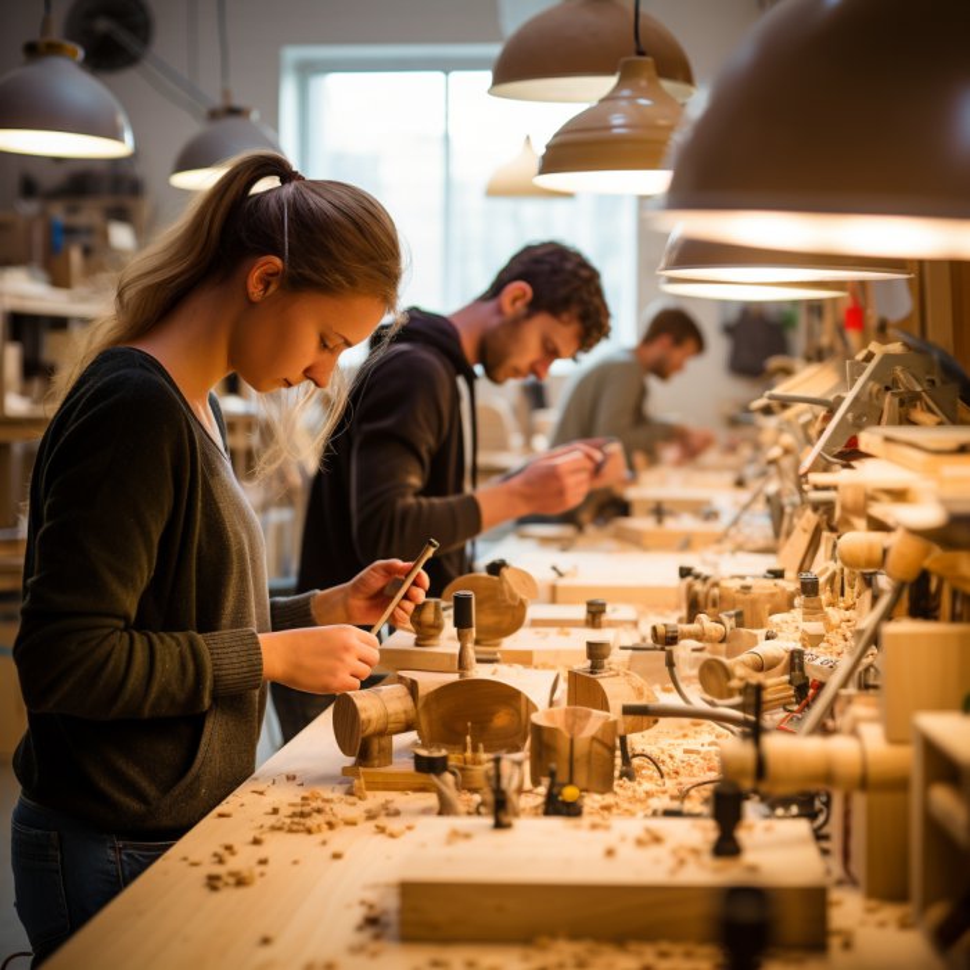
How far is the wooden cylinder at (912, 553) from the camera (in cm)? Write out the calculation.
Opposite edges: (917, 535), (895, 582)
True size ~ 5.4 cm
Size in pixels = sqrt((917 - 895)**2 + (582 - 535)**2) = 52 px
Focal length ~ 1330 px
Depth = focal length * true size / size in pixels = 1330 * 5.4 / 52 = 138.1 cm
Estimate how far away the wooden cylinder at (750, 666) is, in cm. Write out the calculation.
Opposite edges: (698, 681), (789, 655)
True size ~ 12.7 cm
Size in pixels = sqrt((789 - 698)**2 + (681 - 655)**2) = 95 px
Depth = focal length * true size / size in pixels = 1330 * 12.7 / 95 = 177.8 cm
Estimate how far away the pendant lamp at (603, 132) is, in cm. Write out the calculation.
Opposite edges: (545, 146), (672, 145)
True size ~ 24.1 cm
Size in pixels = sqrt((672 - 545)**2 + (146 - 145)**2) = 127 px
Depth = focal length * true size / size in pixels = 1330 * 24.1 / 127 = 252.4 cm
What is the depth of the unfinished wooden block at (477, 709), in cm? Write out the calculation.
Opposite edges: (418, 703), (547, 706)
True size ~ 18.2 cm
Size in pixels = sqrt((547 - 418)**2 + (706 - 703)**2) = 129 px
Depth = focal length * true size / size in pixels = 1330 * 18.2 / 129 = 187.6 cm
